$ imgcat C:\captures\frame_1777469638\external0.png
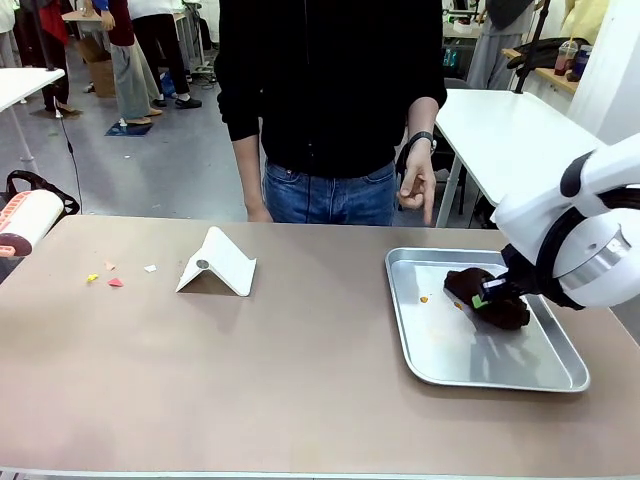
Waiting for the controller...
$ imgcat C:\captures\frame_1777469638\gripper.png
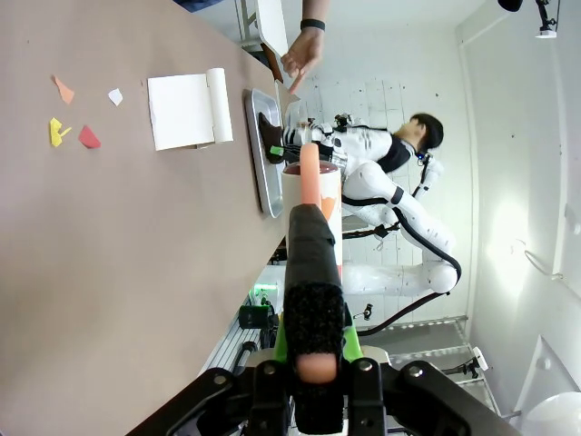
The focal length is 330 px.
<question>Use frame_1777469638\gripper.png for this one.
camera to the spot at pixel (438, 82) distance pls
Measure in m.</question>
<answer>3.4 m</answer>
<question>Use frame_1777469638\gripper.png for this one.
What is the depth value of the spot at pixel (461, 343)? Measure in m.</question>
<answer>3.6 m</answer>
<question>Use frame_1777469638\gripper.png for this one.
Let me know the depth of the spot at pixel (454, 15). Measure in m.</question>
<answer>2.8 m</answer>
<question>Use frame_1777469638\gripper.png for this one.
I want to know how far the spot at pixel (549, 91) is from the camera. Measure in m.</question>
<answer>1.7 m</answer>
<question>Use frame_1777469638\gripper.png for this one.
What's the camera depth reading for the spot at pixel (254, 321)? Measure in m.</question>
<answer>1.0 m</answer>
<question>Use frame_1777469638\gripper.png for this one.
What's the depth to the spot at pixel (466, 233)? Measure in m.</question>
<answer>3.7 m</answer>
